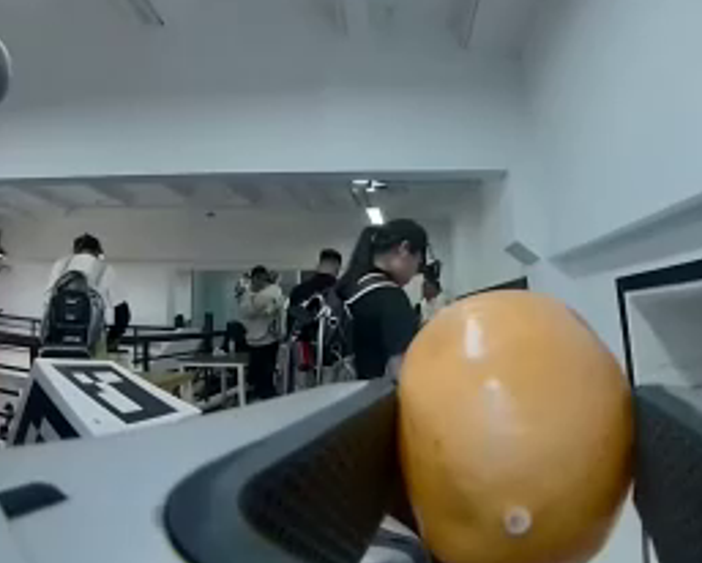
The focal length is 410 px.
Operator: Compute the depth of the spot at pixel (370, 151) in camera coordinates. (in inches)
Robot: 107.5 inches, roughly.
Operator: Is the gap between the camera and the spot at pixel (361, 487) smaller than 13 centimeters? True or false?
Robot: True.
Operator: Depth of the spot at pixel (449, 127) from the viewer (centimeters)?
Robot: Approximately 271.1 centimeters.
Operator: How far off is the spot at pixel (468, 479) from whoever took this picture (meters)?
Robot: Its depth is about 0.083 meters.
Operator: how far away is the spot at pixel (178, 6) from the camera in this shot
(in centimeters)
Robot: Approximately 271.4 centimeters.
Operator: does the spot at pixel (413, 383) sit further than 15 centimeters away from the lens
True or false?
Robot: False.
